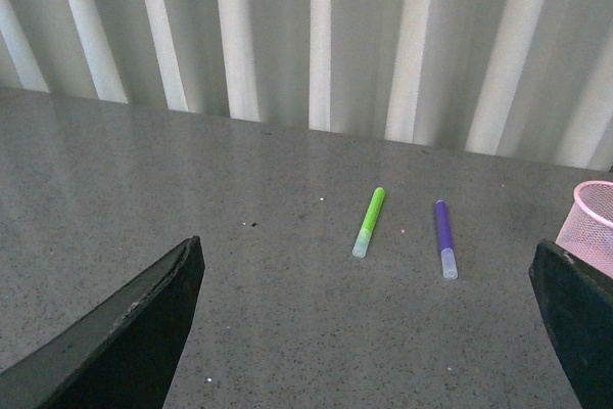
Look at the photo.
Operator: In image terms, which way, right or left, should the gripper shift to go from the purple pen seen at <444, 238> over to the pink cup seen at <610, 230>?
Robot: right
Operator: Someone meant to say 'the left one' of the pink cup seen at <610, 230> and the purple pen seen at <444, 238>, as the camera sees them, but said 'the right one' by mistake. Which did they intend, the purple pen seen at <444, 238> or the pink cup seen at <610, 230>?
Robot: the purple pen
